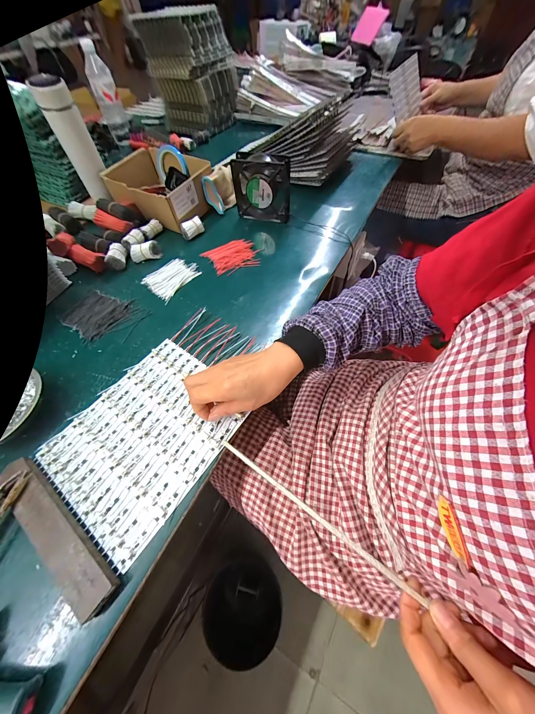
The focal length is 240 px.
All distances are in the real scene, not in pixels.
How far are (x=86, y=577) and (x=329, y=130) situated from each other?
932mm

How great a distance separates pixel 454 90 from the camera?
2.442ft

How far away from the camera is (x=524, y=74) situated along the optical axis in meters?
0.561

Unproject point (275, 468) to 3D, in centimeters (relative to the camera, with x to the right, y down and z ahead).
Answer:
(1.1, 16.5, 36.0)

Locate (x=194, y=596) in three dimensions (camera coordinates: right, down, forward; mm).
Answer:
(-226, 741, 750)

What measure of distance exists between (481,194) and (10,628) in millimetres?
1266

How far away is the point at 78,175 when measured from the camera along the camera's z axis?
58.4 centimetres

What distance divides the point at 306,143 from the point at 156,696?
1454mm

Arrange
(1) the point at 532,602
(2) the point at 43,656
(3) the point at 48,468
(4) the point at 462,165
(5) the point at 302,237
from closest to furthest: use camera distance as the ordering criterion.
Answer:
(1) the point at 532,602 < (2) the point at 43,656 < (3) the point at 48,468 < (5) the point at 302,237 < (4) the point at 462,165

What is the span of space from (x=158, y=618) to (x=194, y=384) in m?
0.853

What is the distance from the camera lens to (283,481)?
35.0 centimetres

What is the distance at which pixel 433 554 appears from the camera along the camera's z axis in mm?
215

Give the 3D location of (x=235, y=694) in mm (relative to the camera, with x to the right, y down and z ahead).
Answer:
(-85, 906, 649)

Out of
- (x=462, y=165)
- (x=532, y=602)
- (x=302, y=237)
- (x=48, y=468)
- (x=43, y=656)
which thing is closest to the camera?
(x=532, y=602)

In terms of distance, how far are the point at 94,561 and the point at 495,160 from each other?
1158 millimetres

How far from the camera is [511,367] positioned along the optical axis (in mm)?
157

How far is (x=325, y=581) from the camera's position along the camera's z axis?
320 millimetres

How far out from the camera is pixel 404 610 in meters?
0.226

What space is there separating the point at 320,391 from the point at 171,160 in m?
0.675

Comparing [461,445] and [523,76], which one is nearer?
[461,445]

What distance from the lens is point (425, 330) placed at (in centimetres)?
31.9

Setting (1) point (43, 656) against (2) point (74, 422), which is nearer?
(1) point (43, 656)

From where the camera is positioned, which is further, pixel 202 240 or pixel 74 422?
pixel 202 240
